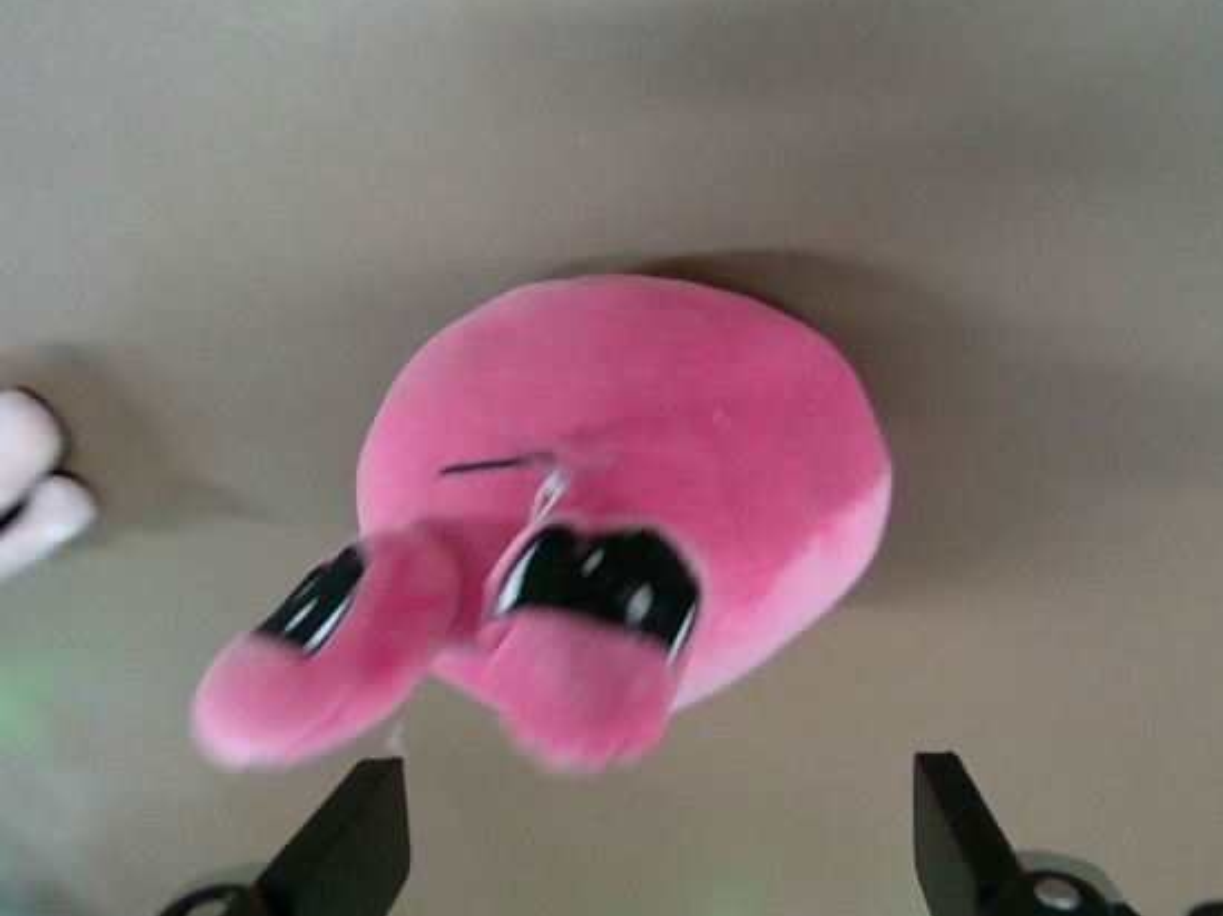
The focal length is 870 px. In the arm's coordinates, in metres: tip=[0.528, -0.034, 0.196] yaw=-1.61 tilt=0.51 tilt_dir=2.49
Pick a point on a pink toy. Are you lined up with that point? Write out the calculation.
Pink toy: at (691, 451)
Going straight down, the gripper lands at: (842, 362)
Offset right in the image ≈ -0.025 m
Offset up in the image ≈ 0.014 m, ignoring height (the point only appears below the landing spot because of the viewpoint)
Image right, in the arm's axes = (cos(yaw), sin(yaw)) = (cos(-1.61), sin(-1.61)) = (-0.039, -0.999)
Image up, in the arm's axes = (-sin(yaw), cos(yaw)) = (0.999, -0.039)
Move = offset right · image right + offset up · image up = -0.025 · (-0.039, -0.999) + 0.014 · (0.999, -0.039) = (0.015, 0.024) m
Target = tip + move = (0.528, -0.034) + (0.015, 0.024) = (0.543, -0.010) m
Distance to move = √(0.015² + 0.024²) = 0.028 m
Lined up (within 0.02 m)? 0.028 ≥ 0.02, so no
